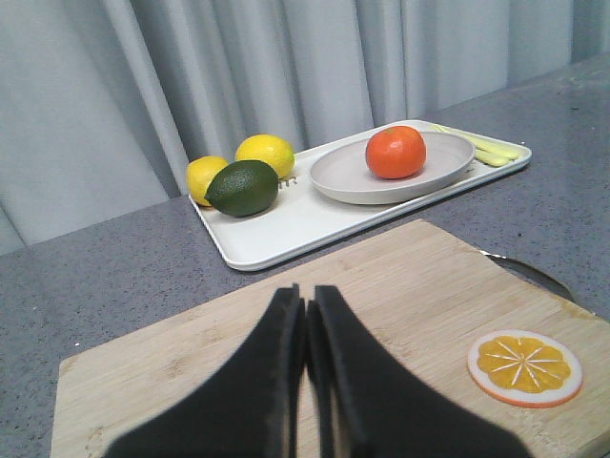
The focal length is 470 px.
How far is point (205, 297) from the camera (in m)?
0.428
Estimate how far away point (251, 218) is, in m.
0.560
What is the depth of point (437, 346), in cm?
29.8
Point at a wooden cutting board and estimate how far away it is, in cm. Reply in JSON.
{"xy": [424, 291], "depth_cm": 35.2}
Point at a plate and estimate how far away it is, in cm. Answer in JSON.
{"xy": [341, 176], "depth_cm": 63.2}
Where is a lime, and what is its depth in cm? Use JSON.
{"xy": [242, 190], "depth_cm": 53.4}
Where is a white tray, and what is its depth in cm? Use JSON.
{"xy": [303, 219], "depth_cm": 53.3}
